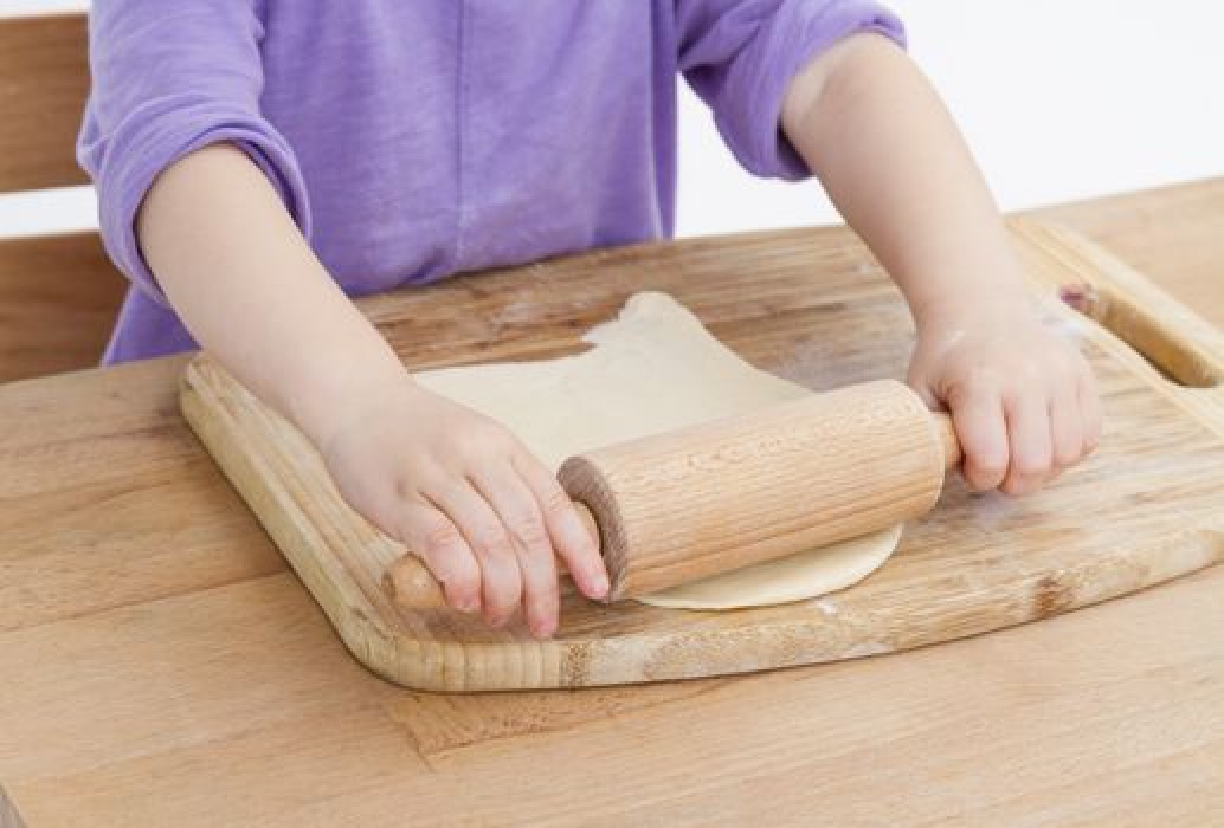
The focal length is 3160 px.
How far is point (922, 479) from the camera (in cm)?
104.1
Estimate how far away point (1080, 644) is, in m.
1.03
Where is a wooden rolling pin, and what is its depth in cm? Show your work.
Pixel: (749, 490)
Endpoints: (384, 580), (952, 434)
Apparent span = sqrt((952 - 384)^2 + (580 - 434)^2) = 586 px
Physical span ≈ 18.9 cm
Distance from the camera = focal length * physical span / apparent span = 3160 * 18.9 / 586 = 101.9 cm
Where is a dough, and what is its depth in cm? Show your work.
Pixel: (645, 403)
Endpoints: (441, 370), (867, 573)
Apparent span = sqrt((867 - 441)^2 + (573 - 370)^2) = 472 px
Physical span ≈ 17.0 cm
Distance from the camera = focal length * physical span / apparent span = 3160 * 17.0 / 472 = 113.8 cm
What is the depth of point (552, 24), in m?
1.32
